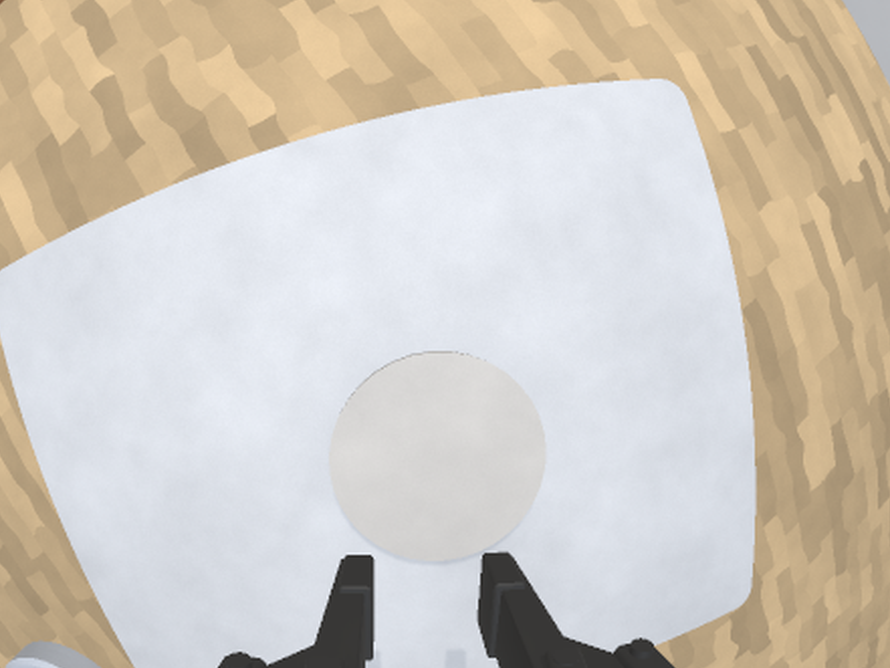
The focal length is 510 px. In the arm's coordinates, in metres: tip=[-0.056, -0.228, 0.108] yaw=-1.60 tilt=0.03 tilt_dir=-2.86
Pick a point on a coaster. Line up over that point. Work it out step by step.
Coaster: pixel (436, 457)
Spot straight below the gripper: (411, 487)
Error right in the image ≈ 0.011 m
Error up in the image ≈ 0.012 m
Image right, in the arm's axes = (cos(yaw), sin(yaw)) = (cos(-1.60), sin(-1.60)) = (-0.029, -1.000)
Image up, in the arm's axes = (-sin(yaw), cos(yaw)) = (1.000, -0.029)
Move = error right * image right + error up * image up = 0.011 * (-0.029, -1.000) + 0.012 * (1.000, -0.029) = (0.012, -0.011) m
New position = tip + move = (-0.056, -0.228) + (0.012, -0.011) = (-0.044, -0.239) m
Distance to move = sqrt(0.012^2 + (-0.011)^2) = 0.016 m
Lined up before moving (within 0.02 m)? 0.016 < 0.02, so yes
